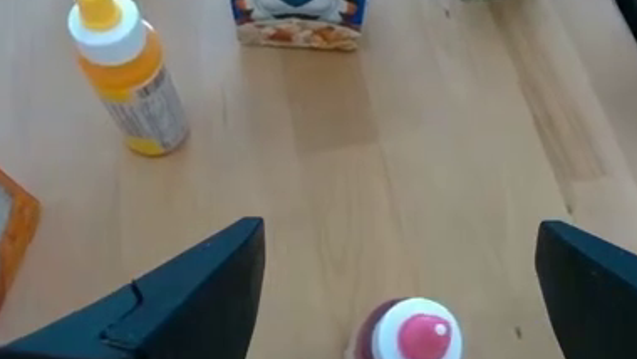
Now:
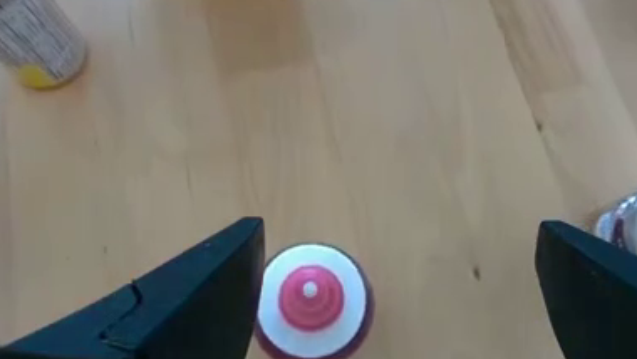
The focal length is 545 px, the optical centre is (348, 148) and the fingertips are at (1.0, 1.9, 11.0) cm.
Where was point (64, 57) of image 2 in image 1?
[176, 132]
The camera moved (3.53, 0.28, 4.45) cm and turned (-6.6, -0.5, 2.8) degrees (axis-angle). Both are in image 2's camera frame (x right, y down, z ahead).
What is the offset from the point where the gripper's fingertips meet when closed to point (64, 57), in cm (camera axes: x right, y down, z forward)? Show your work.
Same point in image 1: (176, 132)
Lens distortion: small
Corrected for the turn = (176, 132) rotated by (6.6, 0.5, -2.8) degrees = (178, 77)
Shift in x = 178 - 64 = 114 px
Pixels from centre = 178 - 348 = -170 px
Depth = (focal length · move right - pixels from centre · move ahead) / shift = (545 · 3.53 - (-170) · 4.45) / 114 = (1923.85 - (-756.5)) / 114 = 2680.35 / 114 = 23.5 cm
Right of the camera ≈ -12.4 cm
Down from the camera ≈ -3.9 cm
Offset = (right, down, depth) - fingertips = (-12.4, -3.9, 23.5) - (1.0, 1.9, 11.0) = (-13.4, -5.8, 12.5) cm
Would the fingertips close on that exact spot? no
